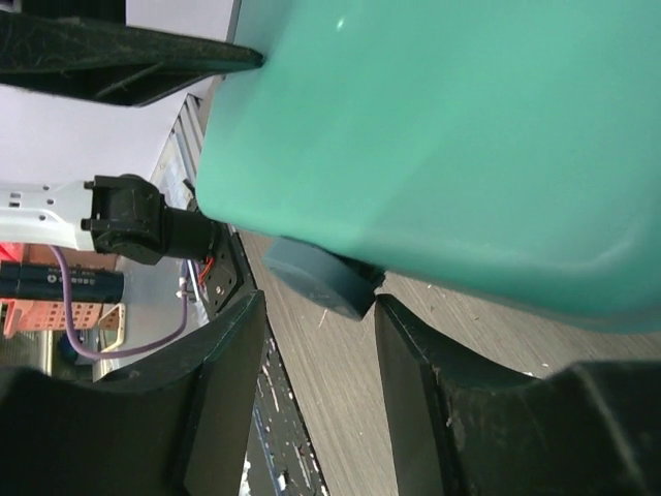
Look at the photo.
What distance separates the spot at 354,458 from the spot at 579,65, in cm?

A string stretched from the spot at 354,458 to the spot at 579,65 would measure 30.1 cm.

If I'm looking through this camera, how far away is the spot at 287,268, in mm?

The distance from the camera to the spot at 287,268 is 138 mm.

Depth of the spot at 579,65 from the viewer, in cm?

Measured from the camera, the spot at 579,65 is 7.6 cm away.

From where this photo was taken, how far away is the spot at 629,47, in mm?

The depth of the spot at 629,47 is 70 mm.

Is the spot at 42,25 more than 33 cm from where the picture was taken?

no

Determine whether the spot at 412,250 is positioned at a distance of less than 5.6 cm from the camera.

no

